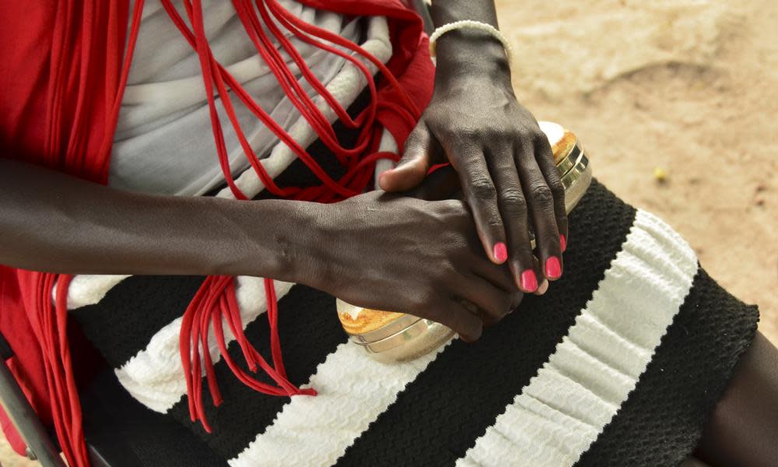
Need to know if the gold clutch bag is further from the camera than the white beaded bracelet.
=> nope
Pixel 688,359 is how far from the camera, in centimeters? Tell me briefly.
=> Estimated at 90.8 cm.
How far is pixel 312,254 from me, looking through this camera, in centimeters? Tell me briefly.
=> It's roughly 81.0 cm from the lens.
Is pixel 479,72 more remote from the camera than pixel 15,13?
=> yep
